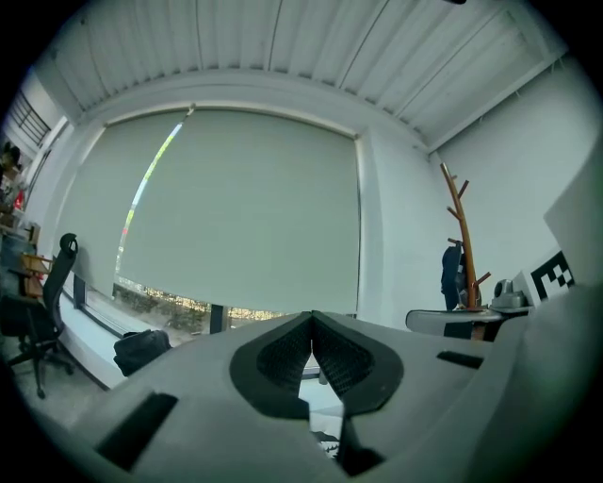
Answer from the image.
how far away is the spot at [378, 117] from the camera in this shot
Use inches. The camera is 43.2 inches from the spot at [378, 117].
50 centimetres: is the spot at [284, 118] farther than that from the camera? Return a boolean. true
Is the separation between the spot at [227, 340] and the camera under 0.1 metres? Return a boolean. true
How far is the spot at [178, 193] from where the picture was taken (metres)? Estimated at 0.757 metres.
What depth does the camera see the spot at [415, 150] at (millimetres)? Looks like 1369 millimetres.
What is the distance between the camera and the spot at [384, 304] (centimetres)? Estimated at 78.0 centimetres.
